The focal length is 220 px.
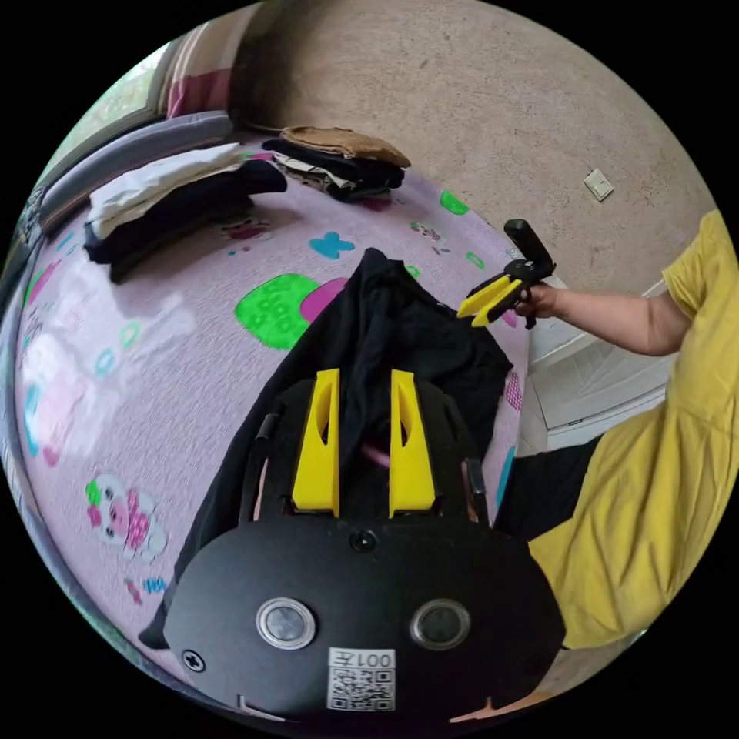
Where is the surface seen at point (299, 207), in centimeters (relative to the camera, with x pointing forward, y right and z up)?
(42.8, -18.3, 42.1)

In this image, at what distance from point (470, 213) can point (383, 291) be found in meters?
0.744

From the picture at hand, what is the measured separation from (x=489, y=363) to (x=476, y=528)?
407 mm

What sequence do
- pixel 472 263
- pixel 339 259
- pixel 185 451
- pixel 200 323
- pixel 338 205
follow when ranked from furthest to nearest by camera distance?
1. pixel 472 263
2. pixel 338 205
3. pixel 339 259
4. pixel 200 323
5. pixel 185 451

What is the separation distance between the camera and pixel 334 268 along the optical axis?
0.378 metres

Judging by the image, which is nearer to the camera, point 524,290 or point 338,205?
point 524,290

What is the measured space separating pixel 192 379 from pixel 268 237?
31.0 cm

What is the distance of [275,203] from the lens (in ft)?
1.328

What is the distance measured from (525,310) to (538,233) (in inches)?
26.87

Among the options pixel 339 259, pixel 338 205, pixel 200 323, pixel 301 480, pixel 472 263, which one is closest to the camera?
pixel 301 480

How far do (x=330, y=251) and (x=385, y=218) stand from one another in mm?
296

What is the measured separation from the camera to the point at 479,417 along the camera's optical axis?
332mm

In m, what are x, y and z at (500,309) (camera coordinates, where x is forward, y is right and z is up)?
(0.268, 0.182, 0.093)

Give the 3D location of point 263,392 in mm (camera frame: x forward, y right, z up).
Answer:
(235, -127, -19)

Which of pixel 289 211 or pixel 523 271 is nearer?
pixel 523 271

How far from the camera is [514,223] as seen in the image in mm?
241

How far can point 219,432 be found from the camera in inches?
8.16

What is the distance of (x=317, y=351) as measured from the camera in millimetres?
282

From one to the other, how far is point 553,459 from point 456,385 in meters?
0.238

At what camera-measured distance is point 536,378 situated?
5.401 feet

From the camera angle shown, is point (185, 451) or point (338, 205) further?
point (338, 205)

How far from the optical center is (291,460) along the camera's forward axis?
73mm

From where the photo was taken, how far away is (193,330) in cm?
23.5
